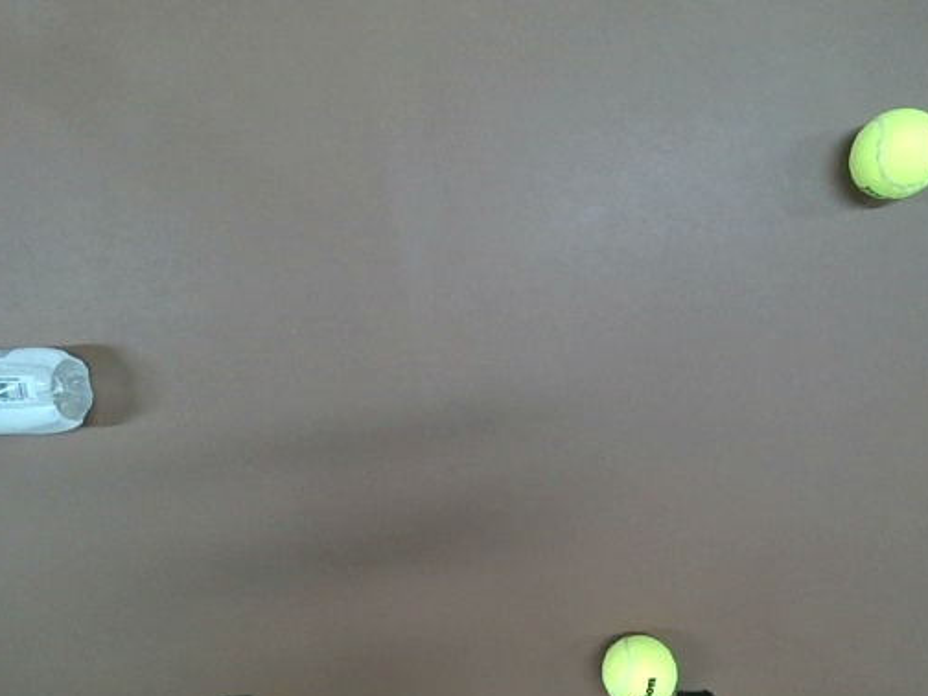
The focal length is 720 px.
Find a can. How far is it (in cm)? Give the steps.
Pixel: (4, 393)
Edge pixels: (8, 350), (8, 435)
Size in pixels = 435 − 350 = 85 px
Physical size ≈ 7.2 cm
Distance from the camera = focal length × physical size ÷ size in pixels = 720 × 7.2 ÷ 85 = 61.0 cm
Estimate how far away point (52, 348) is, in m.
0.65
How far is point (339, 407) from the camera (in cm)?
64.7
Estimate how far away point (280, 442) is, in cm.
65.8
